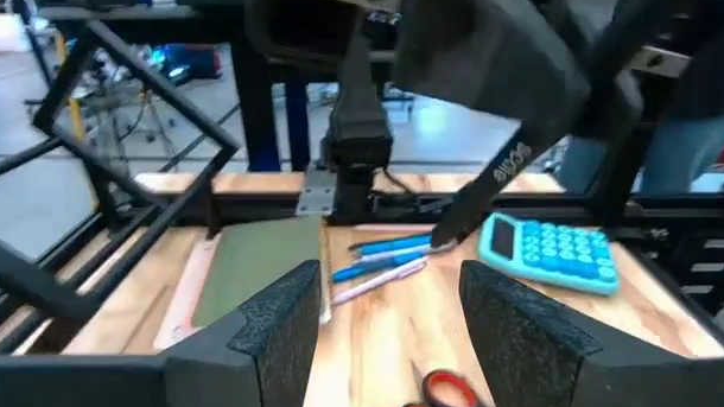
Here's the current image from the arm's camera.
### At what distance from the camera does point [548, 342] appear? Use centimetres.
6.5 centimetres

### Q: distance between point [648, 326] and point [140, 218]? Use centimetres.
58.6 centimetres

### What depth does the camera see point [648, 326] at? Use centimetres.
39.2 centimetres

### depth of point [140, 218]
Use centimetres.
47.1 centimetres

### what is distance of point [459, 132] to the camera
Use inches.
127.4 inches

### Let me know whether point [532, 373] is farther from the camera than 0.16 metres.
no

